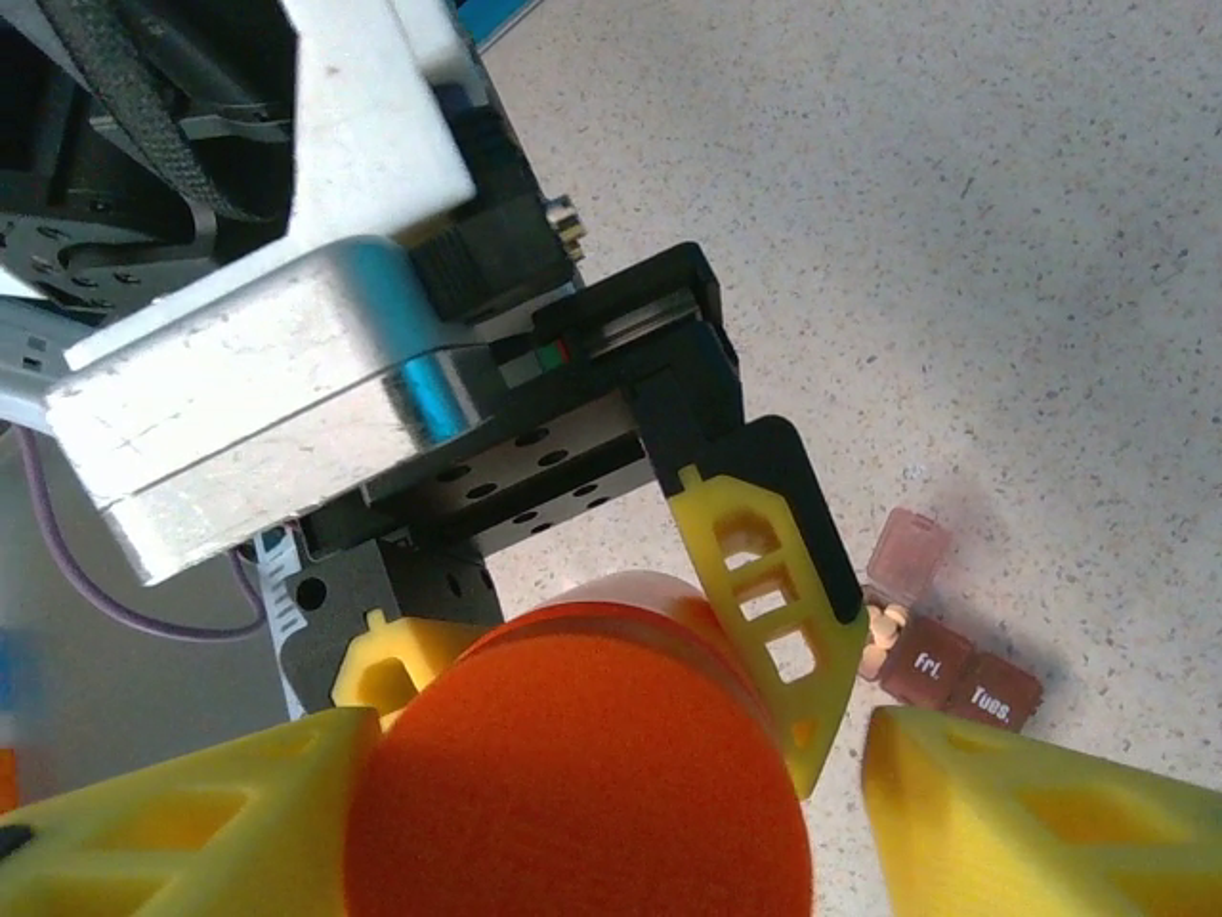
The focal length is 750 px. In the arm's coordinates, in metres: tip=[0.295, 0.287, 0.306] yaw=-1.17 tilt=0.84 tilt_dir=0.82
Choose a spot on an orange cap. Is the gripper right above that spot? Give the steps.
Orange cap: at (575, 767)
Where the gripper would land: (624, 744)
Error right in the picture: about 0.003 m
Error up in the picture: about 0.000 m
Picture right, in the arm's axes = (cos(yaw), sin(yaw)) = (cos(-1.17), sin(-1.17)) = (0.390, -0.921)
Picture up, in the arm's axes = (-sin(yaw), cos(yaw)) = (0.921, 0.390)
Move = error right * picture right + error up * picture up = 0.003 * (0.390, -0.921) + 0.000 * (0.921, 0.390) = (0.001, -0.003) m
Goal = tip + move = (0.295, 0.287) + (0.001, -0.003) = (0.296, 0.284) m
Distance to move = sqrt(0.001^2 + (-0.003)^2) = 0.003 m
Lined up (within 0.02 m)? 0.003 < 0.02, so yes
